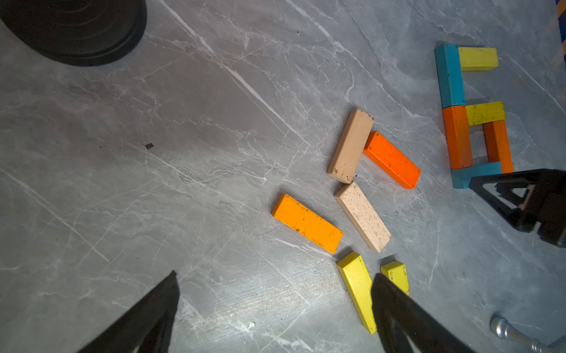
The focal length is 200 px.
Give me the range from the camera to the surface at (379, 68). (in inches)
~11.1 in

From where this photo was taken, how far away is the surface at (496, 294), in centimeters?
~32.1 cm

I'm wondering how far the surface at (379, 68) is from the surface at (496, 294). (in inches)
~15.3 in

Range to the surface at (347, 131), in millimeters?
~248 mm

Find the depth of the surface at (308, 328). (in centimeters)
~23.4 cm

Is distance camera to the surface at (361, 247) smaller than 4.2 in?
Nope

